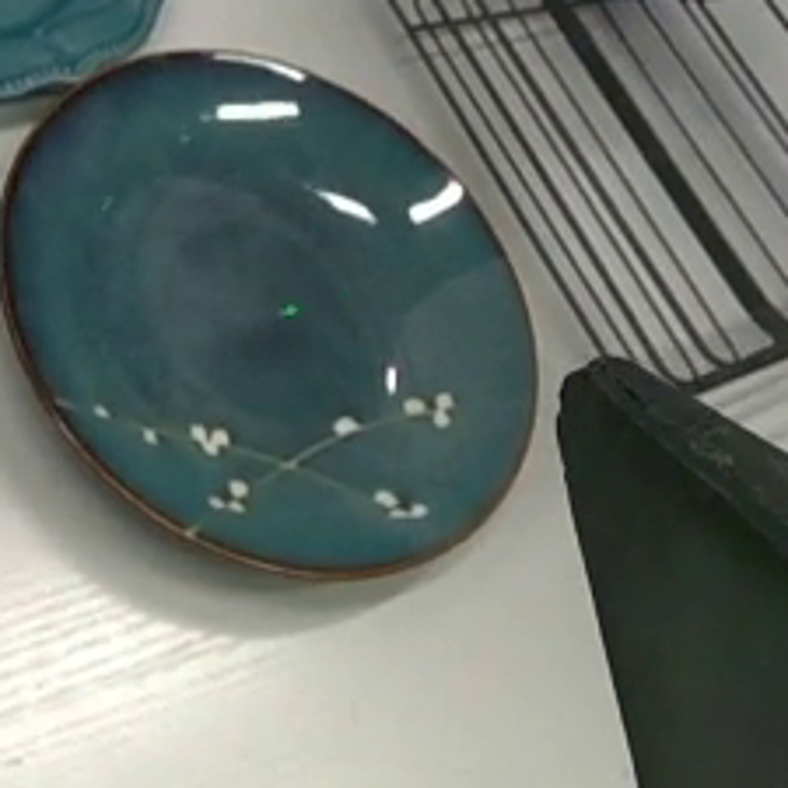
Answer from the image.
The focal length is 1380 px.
Prompt: If the dark teal plate seen at (264, 302) were slid straight up to the top edge of the photo, would it still be in the right half?
Response: No

Prompt: Would the part of the dark teal plate seen at (264, 302) be in the half of this photo touching the neighbouring image if the neighbour went on the left?
Response: Yes

